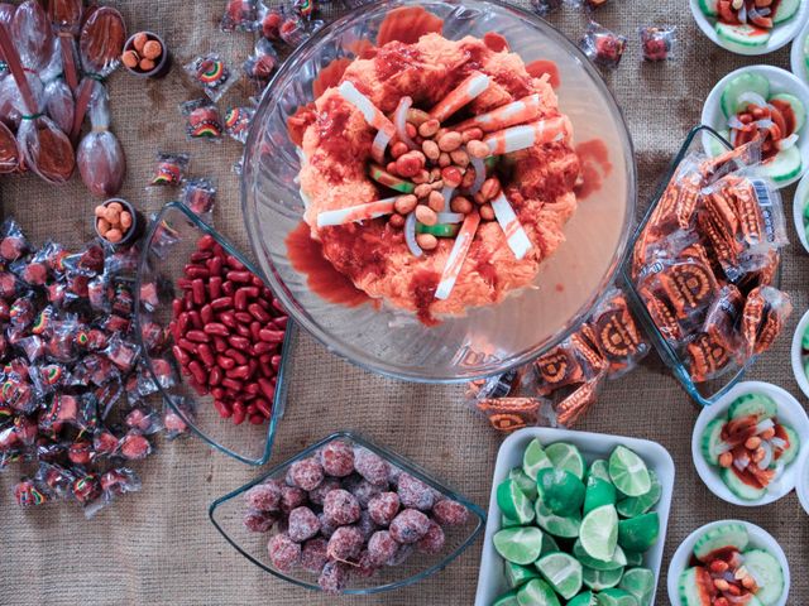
the clear glass bowl with snack near column 211, row 336 distance to camera: 105.4cm
the glass serving dish near column 641, row 309 distance from viewpoint: 102.7cm
straight-line distance the point at column 353, row 212 to the glass serving dish near column 641, row 309: 28.4cm
depth to the cucumber slice near column 721, row 539: 105.1cm
proximity winner the point at column 353, row 212 vs the point at column 563, row 463: the point at column 353, row 212
larger camera distance the point at column 512, row 208 or the point at column 223, row 434: the point at column 223, row 434
